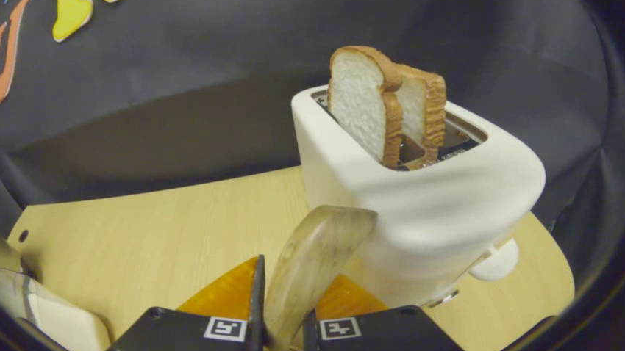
(1) How far is pixel (240, 258) beyond pixel (251, 341) as seen from the camera? I need it in centimeters.
Solution: 16.7 centimetres.
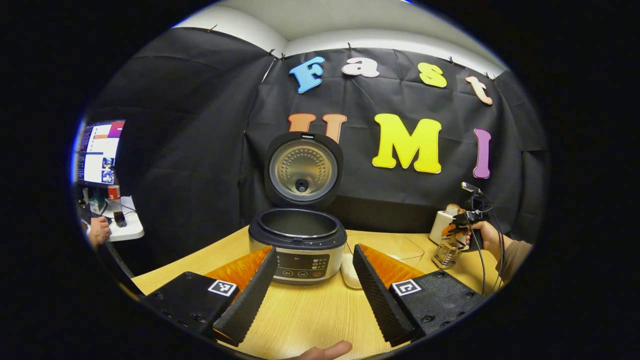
(2) How far is pixel (188, 211) beyond pixel (278, 159) as seen from the camera? I need it in centimeters.
Solution: 20.0 centimetres.
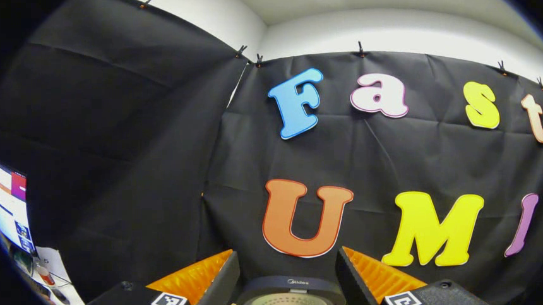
(3) How far is pixel (237, 29) beyond pixel (379, 118) as seen from the camera? I need it in centimeters.
Solution: 64.8 centimetres.
